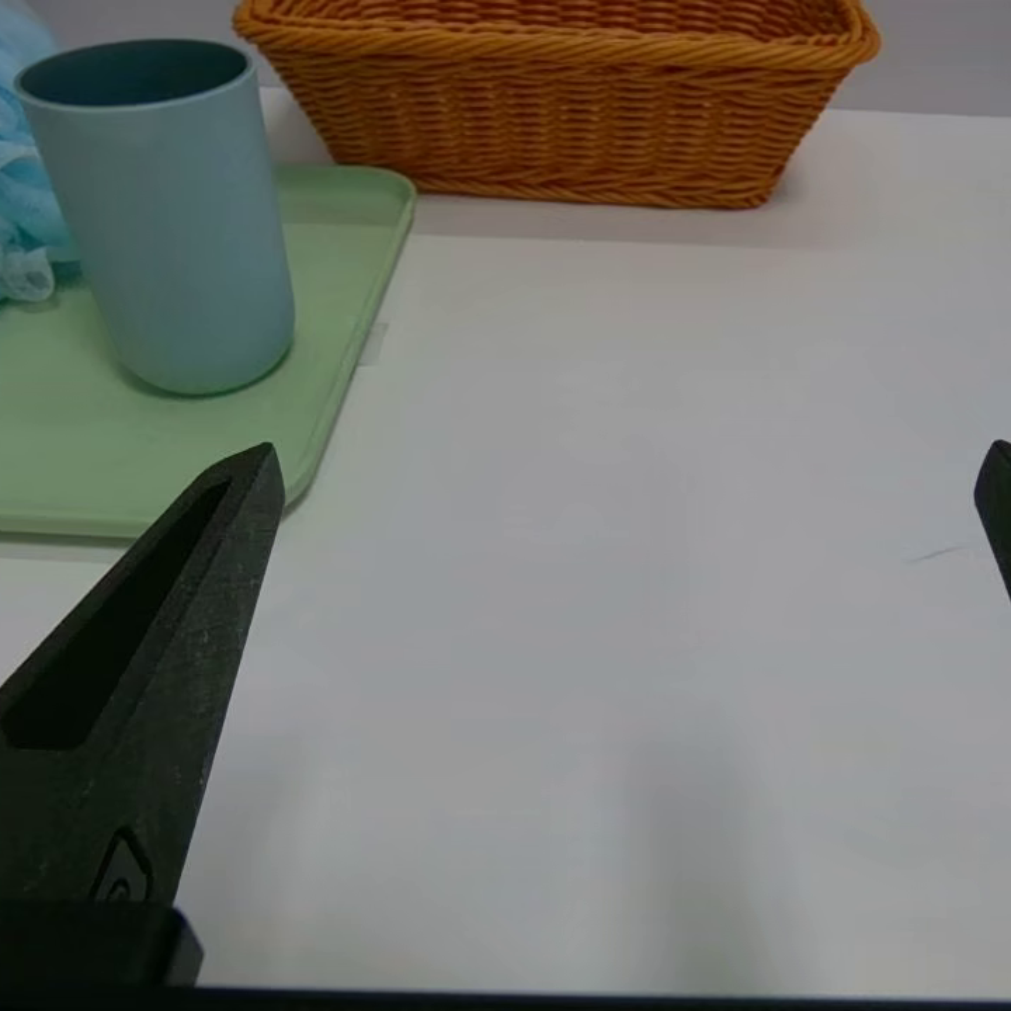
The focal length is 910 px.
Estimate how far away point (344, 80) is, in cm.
41.6
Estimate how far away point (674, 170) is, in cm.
44.4
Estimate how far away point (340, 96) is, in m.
0.425
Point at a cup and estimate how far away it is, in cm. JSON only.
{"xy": [160, 211], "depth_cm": 27.3}
